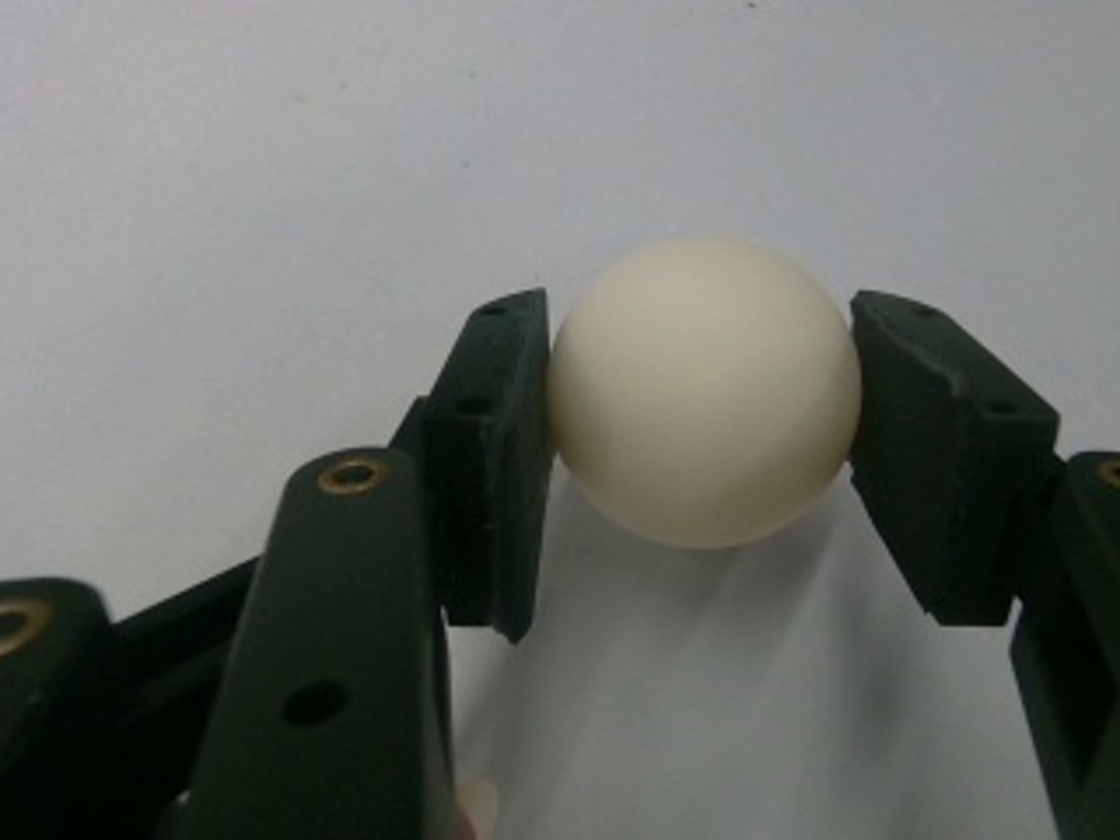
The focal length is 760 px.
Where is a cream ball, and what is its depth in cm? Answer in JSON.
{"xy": [705, 386], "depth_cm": 7.6}
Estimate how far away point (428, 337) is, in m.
0.130
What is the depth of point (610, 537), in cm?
11.7
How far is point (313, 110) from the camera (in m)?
0.153
